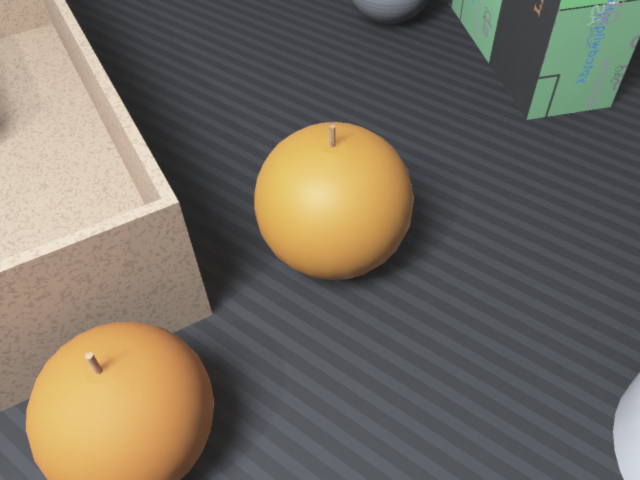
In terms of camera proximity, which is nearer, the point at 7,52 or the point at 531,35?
the point at 531,35

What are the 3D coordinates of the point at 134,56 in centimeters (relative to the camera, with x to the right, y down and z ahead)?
(-12.9, -12.8, 42.1)

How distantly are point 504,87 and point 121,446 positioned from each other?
0.311 metres

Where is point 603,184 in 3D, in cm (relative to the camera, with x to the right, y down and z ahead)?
(15.3, -3.0, 32.6)

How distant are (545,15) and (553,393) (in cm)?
19.8

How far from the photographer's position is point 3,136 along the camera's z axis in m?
0.364

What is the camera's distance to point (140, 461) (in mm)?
192

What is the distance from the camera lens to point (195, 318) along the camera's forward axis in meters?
0.275

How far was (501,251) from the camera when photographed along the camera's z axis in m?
0.299

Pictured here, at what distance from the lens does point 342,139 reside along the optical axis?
255 mm

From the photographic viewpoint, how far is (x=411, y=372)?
258 mm

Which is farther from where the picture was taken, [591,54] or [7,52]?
[7,52]

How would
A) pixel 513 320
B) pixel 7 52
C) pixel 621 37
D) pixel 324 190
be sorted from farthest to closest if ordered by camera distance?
pixel 7 52, pixel 621 37, pixel 513 320, pixel 324 190

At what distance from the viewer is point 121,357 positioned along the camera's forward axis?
200 mm

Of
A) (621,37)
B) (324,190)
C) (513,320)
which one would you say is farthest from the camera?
(621,37)

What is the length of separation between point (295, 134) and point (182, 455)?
5.49 inches

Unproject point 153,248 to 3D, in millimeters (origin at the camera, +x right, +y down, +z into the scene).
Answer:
(-64, 3, 232)

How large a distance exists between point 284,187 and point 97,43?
0.262m

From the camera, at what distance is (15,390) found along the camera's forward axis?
0.248 metres

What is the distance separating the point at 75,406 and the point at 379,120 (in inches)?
9.62

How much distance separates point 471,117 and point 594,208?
0.093 m

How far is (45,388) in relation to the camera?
7.80 inches

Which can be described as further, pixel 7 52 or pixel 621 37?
pixel 7 52
